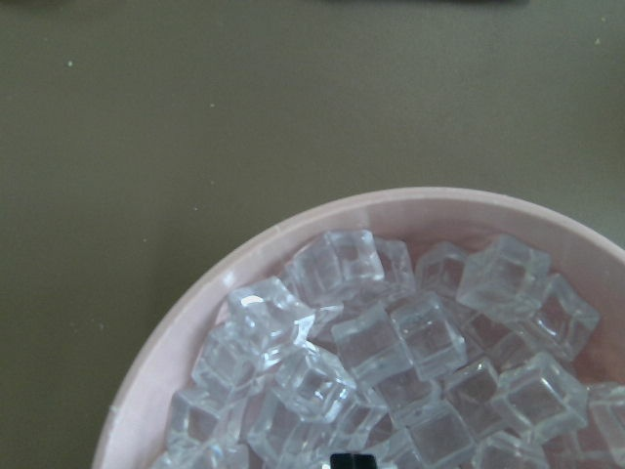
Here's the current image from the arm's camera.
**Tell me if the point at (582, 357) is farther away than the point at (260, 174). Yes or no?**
no

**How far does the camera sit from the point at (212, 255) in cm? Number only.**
23.0

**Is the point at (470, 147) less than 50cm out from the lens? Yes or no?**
yes

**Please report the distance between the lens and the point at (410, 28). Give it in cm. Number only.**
24.2

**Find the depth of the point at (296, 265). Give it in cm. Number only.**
16.3

